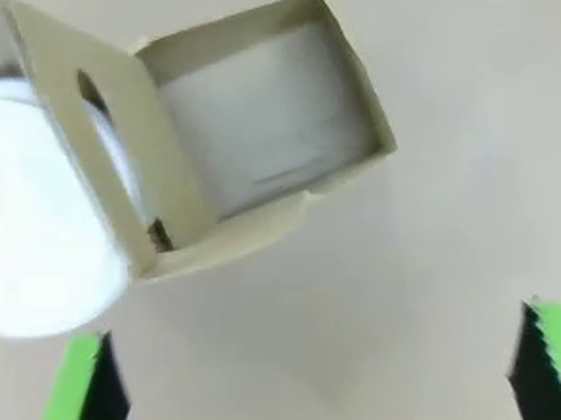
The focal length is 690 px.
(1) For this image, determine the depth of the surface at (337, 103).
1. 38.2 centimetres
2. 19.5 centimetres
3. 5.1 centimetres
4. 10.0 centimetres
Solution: 1. 38.2 centimetres
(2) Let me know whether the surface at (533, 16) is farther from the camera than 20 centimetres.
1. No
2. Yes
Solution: 2. Yes
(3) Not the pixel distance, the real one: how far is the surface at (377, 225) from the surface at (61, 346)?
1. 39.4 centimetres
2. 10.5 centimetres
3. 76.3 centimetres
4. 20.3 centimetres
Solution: 4. 20.3 centimetres
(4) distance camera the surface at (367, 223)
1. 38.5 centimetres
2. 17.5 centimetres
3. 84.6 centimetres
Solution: 1. 38.5 centimetres
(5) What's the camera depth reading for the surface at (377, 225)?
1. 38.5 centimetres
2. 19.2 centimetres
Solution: 1. 38.5 centimetres
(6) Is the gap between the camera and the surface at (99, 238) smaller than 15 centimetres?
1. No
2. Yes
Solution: 1. No
